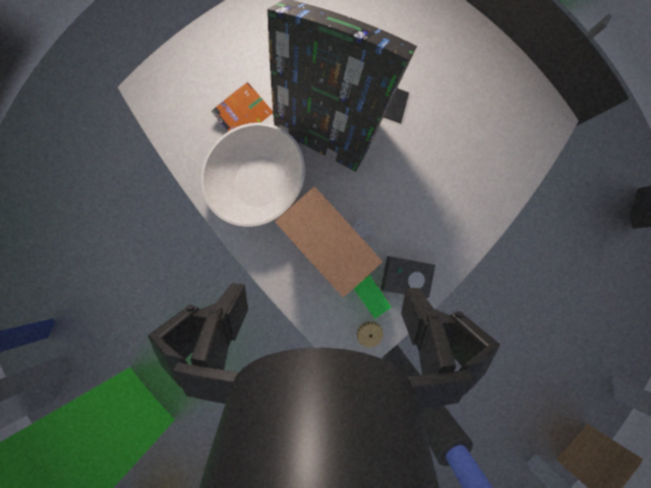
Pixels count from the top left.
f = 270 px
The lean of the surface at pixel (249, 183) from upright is 90 deg.
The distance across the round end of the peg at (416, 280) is 3 cm.
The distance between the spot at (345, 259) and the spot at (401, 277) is 14 cm.
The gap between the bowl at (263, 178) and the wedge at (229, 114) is 3 cm.
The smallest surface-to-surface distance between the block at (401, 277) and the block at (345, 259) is 3 cm.
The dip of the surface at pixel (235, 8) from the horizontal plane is 0 deg.
